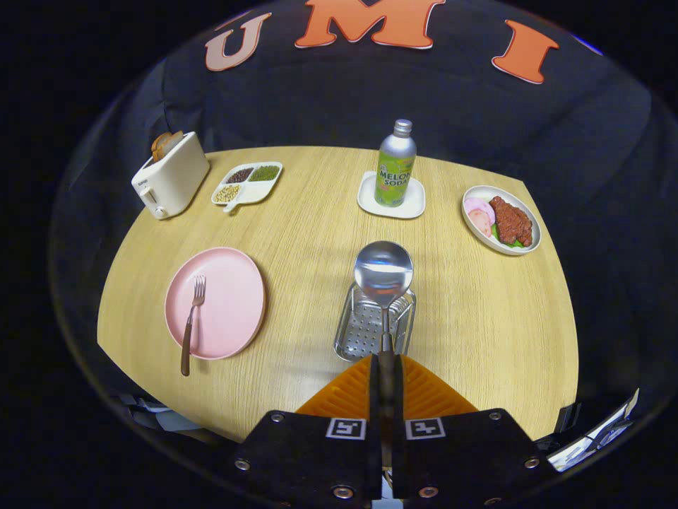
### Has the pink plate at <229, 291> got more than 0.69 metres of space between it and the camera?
No

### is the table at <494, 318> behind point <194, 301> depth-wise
No

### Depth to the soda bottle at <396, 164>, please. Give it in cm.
34.1 centimetres

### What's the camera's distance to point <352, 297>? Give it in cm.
31.5 centimetres

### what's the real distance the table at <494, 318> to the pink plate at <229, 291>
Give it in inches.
17.4 inches

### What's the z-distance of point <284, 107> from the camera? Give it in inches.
22.9 inches

